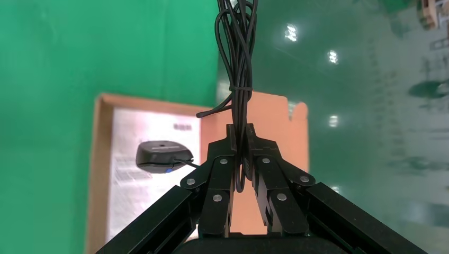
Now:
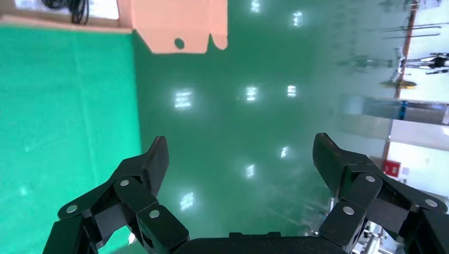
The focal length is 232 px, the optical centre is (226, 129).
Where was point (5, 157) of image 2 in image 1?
out of view
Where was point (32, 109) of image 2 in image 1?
out of view
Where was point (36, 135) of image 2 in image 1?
out of view
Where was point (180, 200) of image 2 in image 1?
out of view
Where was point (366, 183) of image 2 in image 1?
on the gripper
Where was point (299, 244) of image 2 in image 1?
on the gripper
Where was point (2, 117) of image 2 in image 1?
out of view
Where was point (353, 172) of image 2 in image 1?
on the gripper
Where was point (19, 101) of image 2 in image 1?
out of view
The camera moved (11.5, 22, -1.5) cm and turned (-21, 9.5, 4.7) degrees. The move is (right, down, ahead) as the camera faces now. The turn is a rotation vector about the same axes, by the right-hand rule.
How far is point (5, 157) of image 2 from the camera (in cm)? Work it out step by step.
In image 1: out of view, so can't triangulate
Depth ≈ 36.0 cm
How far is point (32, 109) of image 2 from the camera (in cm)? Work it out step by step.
In image 1: out of view, so can't triangulate
Depth ≈ 37.9 cm
